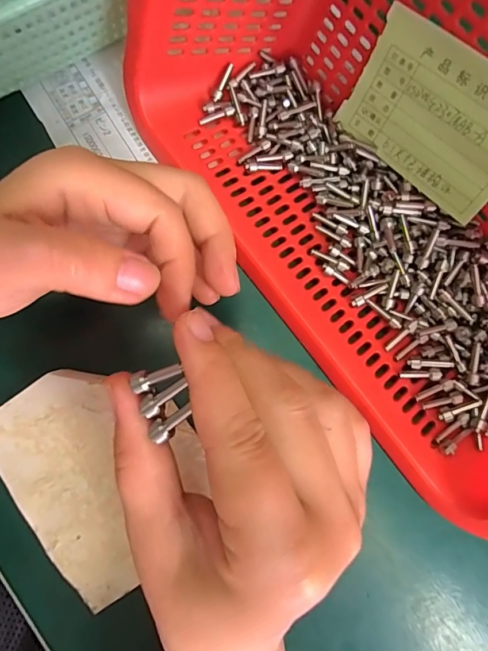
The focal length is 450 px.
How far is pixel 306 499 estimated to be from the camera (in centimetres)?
13.8

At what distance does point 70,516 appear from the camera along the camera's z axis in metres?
0.227

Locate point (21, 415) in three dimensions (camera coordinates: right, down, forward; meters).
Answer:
(-0.113, 0.045, 0.233)

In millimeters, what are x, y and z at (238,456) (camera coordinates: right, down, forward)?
(-1, 37, 129)

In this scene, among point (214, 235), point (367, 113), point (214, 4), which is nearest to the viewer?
point (214, 235)

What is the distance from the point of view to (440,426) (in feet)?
0.771

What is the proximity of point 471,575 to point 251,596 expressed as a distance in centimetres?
16.8

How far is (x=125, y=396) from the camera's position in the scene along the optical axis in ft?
0.494

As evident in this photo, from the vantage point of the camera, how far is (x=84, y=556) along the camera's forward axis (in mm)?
225

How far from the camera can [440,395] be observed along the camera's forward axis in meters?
0.237

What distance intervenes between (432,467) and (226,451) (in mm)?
146

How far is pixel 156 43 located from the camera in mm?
222

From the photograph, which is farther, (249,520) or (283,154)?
(283,154)

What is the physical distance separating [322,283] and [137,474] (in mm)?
145

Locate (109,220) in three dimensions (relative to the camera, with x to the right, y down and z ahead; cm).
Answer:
(-4.8, -3.8, 15.9)

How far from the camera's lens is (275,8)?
0.767 ft

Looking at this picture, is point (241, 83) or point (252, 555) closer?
point (252, 555)

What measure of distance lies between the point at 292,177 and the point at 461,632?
0.258 metres

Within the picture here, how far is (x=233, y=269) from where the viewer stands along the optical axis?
0.181 metres

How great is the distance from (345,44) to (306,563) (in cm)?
25.4

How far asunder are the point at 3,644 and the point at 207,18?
38.8 centimetres

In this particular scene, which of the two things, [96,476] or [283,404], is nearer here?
[283,404]

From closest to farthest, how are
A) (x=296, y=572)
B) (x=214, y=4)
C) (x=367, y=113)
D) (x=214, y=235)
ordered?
(x=296, y=572) < (x=214, y=235) < (x=214, y=4) < (x=367, y=113)
